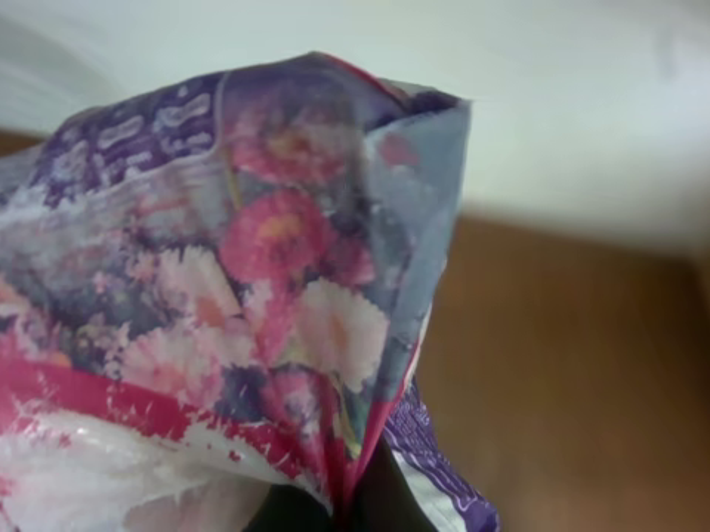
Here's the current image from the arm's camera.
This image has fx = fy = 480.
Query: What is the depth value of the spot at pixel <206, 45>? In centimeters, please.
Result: 43.6 centimeters
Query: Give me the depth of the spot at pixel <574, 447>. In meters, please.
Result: 0.696 meters
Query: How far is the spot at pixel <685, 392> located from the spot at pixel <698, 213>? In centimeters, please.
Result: 31.4 centimeters
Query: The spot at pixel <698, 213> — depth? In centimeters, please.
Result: 82.4 centimeters
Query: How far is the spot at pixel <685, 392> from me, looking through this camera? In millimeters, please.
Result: 850 millimeters
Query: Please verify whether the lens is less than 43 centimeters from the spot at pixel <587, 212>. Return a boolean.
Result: false
